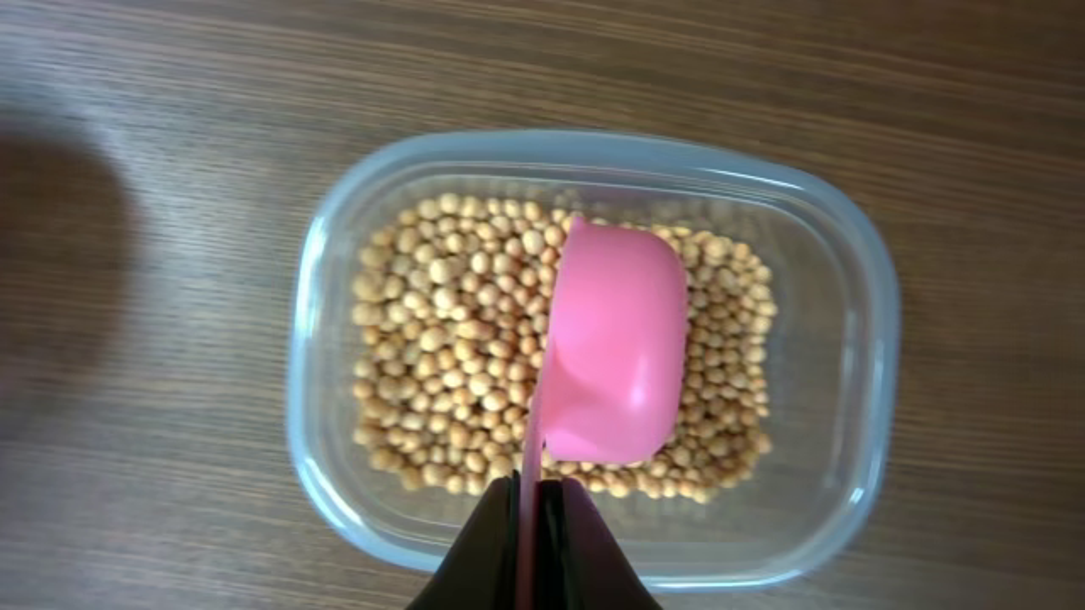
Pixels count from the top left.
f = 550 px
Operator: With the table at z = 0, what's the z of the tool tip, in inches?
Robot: 4.8
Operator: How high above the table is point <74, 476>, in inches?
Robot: 0.0
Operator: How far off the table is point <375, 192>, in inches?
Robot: 2.8
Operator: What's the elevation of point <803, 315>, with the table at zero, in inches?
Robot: 1.5
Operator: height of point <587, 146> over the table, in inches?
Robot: 2.8
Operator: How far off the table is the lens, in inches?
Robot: 8.5
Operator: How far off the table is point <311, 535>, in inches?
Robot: 0.0
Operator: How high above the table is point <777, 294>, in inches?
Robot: 1.3
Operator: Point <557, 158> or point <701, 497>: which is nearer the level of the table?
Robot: point <701, 497>
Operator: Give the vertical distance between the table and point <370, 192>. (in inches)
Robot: 2.8
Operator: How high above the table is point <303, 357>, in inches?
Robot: 2.8
